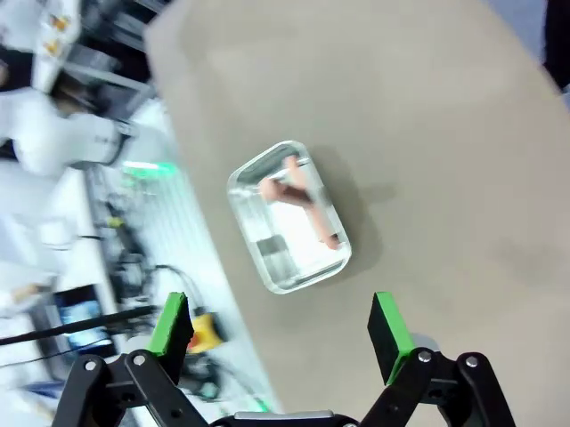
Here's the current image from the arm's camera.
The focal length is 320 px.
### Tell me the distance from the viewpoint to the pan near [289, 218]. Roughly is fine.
Roughly 48 cm.

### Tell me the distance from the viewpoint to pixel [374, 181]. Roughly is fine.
Roughly 42 cm.

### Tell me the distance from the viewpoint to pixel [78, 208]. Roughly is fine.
Roughly 104 cm.

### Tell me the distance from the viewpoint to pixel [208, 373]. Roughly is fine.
Roughly 74 cm.

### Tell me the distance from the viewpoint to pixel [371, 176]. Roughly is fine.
Roughly 42 cm.

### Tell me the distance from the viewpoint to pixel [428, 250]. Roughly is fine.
Roughly 38 cm.

